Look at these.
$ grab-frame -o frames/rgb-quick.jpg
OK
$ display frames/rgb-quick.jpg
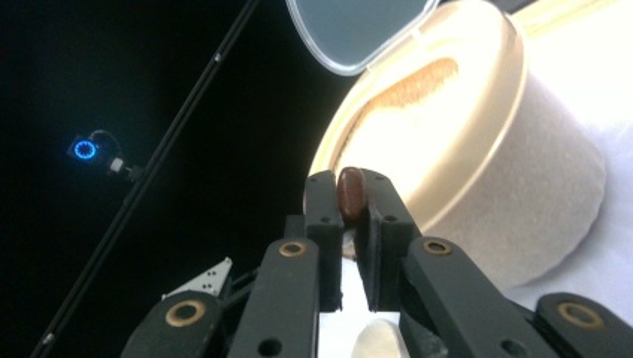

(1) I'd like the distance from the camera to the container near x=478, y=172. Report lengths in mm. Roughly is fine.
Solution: 156 mm, roughly.
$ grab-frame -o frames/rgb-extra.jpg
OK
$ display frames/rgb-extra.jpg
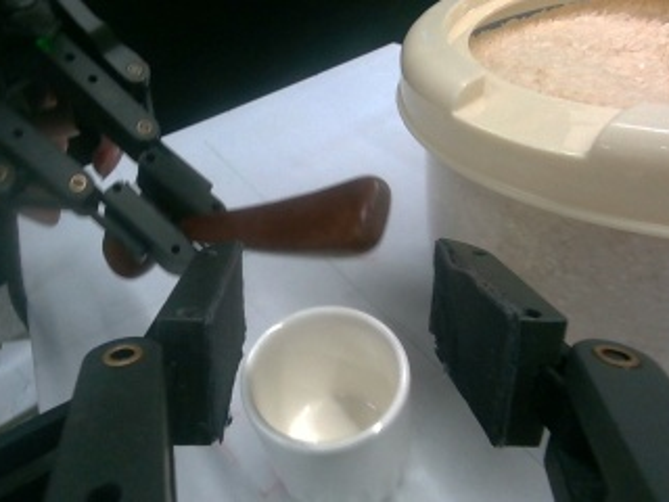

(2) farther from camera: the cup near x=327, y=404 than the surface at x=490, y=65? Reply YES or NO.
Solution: YES
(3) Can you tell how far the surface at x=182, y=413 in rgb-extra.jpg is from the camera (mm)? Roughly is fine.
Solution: Its depth is about 73 mm.
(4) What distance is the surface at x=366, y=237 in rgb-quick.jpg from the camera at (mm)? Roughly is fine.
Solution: About 87 mm from the camera.
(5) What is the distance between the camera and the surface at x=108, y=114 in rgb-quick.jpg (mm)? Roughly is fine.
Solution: It's 1082 mm away.
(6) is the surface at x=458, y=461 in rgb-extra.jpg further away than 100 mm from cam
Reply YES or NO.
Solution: YES
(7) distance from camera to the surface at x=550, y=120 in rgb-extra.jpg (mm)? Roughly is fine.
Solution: Looks like 130 mm.
